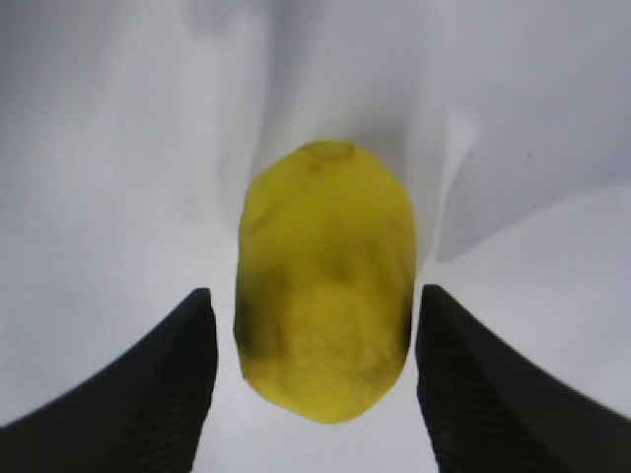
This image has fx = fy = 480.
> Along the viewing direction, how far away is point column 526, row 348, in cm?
14.4cm.
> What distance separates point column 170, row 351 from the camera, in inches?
3.4in.
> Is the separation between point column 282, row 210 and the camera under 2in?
No.
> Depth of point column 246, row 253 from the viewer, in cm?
10.3cm.
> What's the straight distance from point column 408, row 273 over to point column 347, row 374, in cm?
2.5cm.
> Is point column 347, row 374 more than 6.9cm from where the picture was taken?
Yes.
